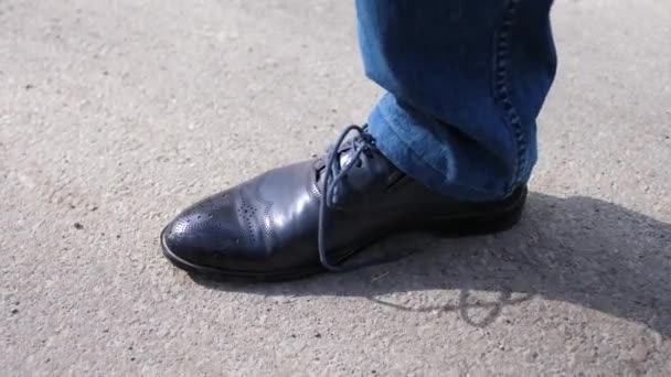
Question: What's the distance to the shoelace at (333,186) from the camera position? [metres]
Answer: 1.023 metres

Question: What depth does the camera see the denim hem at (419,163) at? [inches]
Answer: 39.8 inches

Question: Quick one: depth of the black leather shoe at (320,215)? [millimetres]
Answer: 1031 millimetres

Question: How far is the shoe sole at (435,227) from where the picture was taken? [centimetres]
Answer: 107.5 centimetres

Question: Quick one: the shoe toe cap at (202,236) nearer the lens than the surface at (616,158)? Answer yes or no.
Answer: Yes

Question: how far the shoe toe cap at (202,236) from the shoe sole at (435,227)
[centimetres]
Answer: 19.1 centimetres

